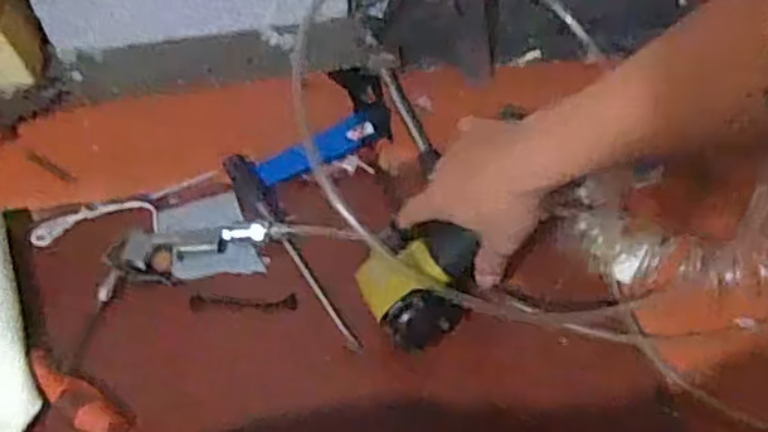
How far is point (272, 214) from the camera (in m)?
0.711
